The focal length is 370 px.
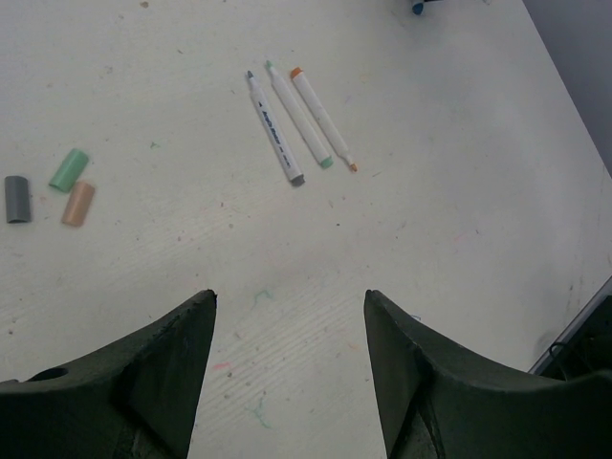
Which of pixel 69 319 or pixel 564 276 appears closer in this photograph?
pixel 69 319

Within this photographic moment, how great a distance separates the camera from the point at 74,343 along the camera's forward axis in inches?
9.70

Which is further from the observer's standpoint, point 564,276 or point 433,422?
point 564,276

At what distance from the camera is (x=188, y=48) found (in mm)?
319

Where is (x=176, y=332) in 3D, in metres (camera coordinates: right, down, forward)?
(-0.037, 0.027, 0.102)

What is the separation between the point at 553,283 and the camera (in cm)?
46.0

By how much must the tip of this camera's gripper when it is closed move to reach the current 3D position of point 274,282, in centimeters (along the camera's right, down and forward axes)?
(-2.3, 1.7, 16.4)

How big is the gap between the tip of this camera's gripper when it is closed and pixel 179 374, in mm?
55

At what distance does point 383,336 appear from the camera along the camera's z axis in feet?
0.372

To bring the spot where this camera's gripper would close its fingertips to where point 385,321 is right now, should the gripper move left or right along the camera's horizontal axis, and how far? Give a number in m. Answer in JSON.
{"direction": "right", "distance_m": 0.030}

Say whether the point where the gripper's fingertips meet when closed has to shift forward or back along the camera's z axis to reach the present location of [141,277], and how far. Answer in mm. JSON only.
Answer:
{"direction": "forward", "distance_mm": 122}

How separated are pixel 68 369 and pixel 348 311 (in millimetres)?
277

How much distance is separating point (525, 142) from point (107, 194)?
19.41 inches

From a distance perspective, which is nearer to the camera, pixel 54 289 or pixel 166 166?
pixel 54 289

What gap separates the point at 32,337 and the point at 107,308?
4.5 cm

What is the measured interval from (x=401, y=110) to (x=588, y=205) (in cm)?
33.1

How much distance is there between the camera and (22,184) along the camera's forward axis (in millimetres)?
245

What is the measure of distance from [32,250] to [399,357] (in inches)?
10.19

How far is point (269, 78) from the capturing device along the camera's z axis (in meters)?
0.346

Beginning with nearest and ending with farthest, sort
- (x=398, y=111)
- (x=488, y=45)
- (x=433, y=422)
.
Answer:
(x=433, y=422)
(x=398, y=111)
(x=488, y=45)

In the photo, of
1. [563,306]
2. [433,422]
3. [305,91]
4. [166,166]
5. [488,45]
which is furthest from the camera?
[488,45]

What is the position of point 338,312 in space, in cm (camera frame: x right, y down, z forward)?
(2.4, 7.1, 33.1)

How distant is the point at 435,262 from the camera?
1.270 feet

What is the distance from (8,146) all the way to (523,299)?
508 mm

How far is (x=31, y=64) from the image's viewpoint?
266 mm

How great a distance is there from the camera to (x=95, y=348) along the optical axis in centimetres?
25.1

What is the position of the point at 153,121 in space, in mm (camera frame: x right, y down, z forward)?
(-126, -88, 295)
